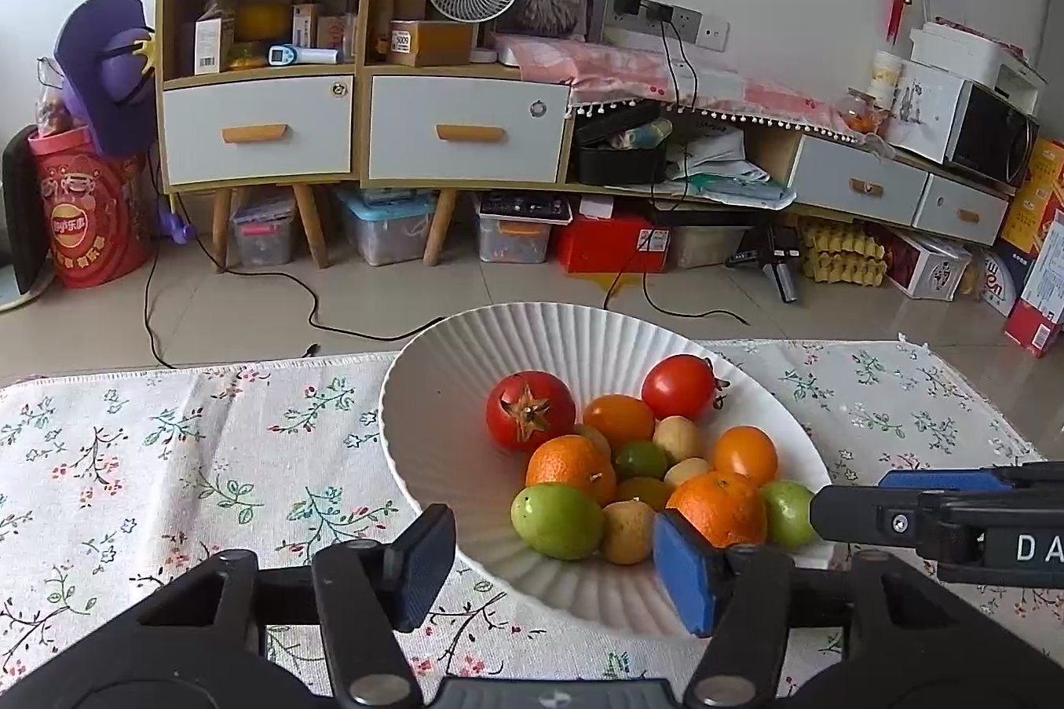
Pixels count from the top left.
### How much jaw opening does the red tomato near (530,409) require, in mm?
Just about 38 millimetres.

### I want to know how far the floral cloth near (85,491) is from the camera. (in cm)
Estimated at 21.9 centimetres.

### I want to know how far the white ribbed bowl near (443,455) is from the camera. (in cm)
The camera is 23.0 centimetres from the white ribbed bowl near (443,455).

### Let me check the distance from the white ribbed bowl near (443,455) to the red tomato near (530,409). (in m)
They're about 0.040 metres apart.

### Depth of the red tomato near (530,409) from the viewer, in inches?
Around 9.3 inches.

